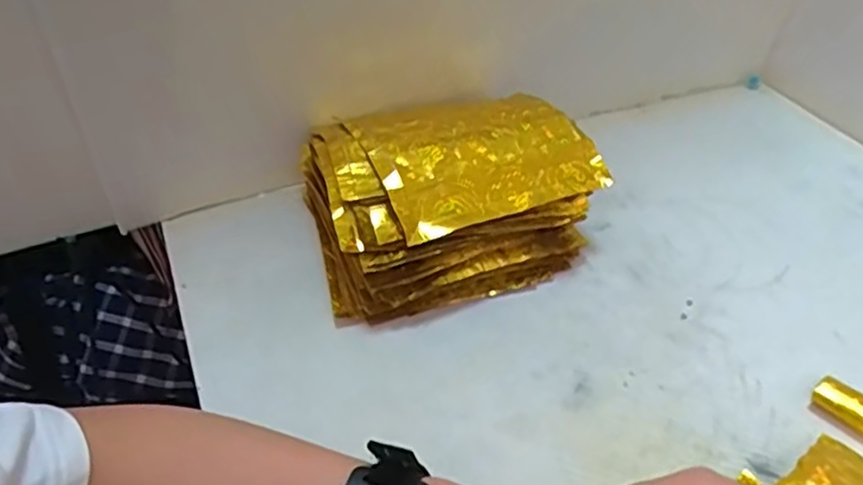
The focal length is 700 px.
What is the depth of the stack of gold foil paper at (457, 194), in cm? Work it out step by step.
Opposite edges: (318, 235), (607, 167)
Actual size: about 20.5 cm
Apparent size = sqrt((607 - 318)^2 + (235 - 167)^2) = 297 px
Depth = focal length * actual size / apparent size = 700 * 20.5 / 297 = 48.3 cm
